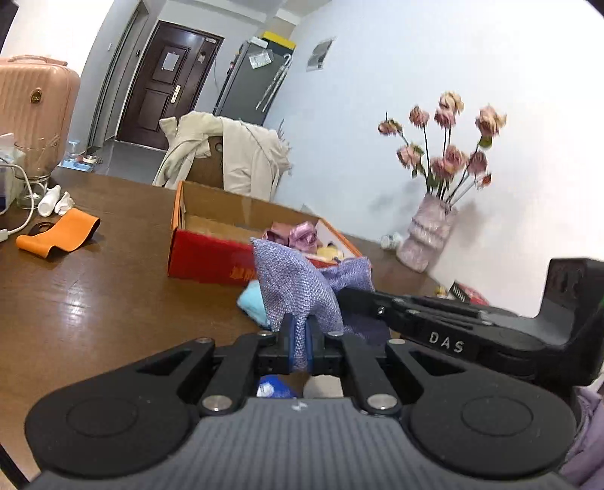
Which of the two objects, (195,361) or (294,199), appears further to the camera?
(294,199)

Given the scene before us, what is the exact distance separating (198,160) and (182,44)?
3953mm

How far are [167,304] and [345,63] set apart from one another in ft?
6.36

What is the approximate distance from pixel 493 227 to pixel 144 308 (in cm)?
88.2

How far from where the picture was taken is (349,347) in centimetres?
9.3

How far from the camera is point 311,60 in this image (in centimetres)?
206.7

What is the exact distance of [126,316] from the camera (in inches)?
9.97

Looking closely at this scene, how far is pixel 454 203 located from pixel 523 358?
2.872 feet

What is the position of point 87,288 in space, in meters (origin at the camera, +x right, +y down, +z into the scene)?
(-0.244, 0.042, 0.252)

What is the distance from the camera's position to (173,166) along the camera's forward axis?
100.8 centimetres

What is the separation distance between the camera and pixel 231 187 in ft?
3.78

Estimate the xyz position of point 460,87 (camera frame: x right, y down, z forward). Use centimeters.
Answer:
(62.1, -64.6, 83.5)

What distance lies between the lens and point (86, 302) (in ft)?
0.77

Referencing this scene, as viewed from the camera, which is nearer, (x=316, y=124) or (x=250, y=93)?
(x=316, y=124)

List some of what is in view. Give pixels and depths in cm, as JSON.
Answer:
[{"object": "purple woven drawstring pouch", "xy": [298, 287], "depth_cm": 16.4}, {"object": "wooden table", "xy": [94, 294], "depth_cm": 25.2}]

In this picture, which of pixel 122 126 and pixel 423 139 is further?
pixel 122 126

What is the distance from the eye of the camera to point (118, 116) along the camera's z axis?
3.42 metres

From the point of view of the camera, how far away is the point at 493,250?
27.64 inches
